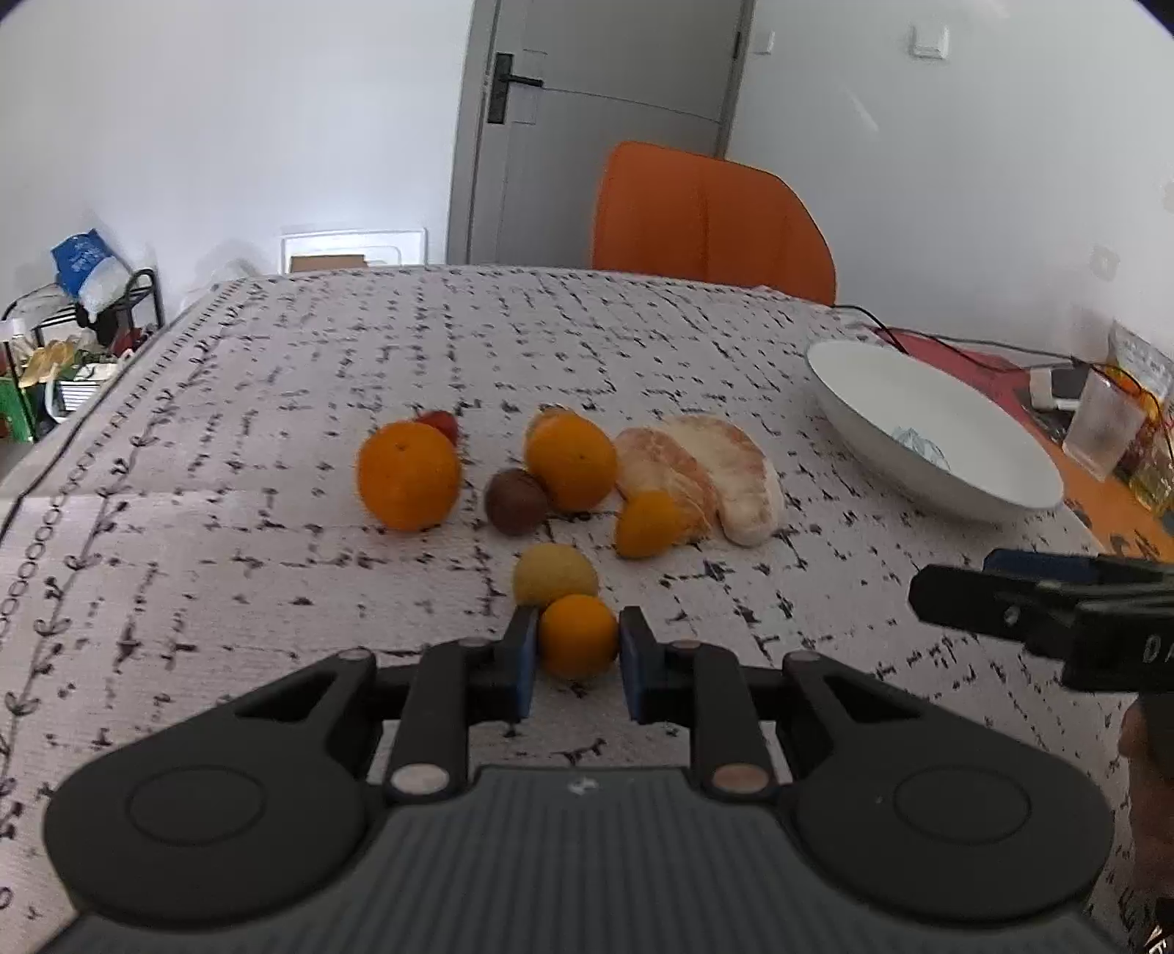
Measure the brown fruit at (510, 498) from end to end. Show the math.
Physical span ≈ 2.4 cm
Edge pixels: (490, 482), (540, 523)
Apparent span = √((540 - 490)² + (523 - 482)²) = 65 px
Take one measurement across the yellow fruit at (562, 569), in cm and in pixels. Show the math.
Physical span ≈ 2.6 cm
Edge pixels: (513, 581), (591, 563)
Apparent span = √((591 - 513)² + (581 - 563)²) = 80 px
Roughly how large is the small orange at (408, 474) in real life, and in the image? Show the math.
Physical span ≈ 4.1 cm
Edge pixels: (408, 421), (408, 530)
Apparent span = 530 - 421 = 109 px
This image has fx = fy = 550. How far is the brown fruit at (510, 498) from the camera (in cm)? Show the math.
Depth = focal length · physical span / apparent span = 550 · 2.4 / 65 = 20.3 cm
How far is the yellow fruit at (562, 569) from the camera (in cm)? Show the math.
Depth = focal length · physical span / apparent span = 550 · 2.6 / 80 = 17.9 cm
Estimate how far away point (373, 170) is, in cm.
134.3
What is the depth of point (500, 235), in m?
1.571
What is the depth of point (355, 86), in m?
1.160
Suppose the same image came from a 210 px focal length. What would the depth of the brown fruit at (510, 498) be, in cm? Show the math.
Depth = focal length · physical span / apparent span = 210 · 2.4 / 65 = 7.8 cm
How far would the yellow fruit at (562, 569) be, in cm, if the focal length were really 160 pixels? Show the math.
Depth = focal length · physical span / apparent span = 160 · 2.6 / 80 = 5.2 cm
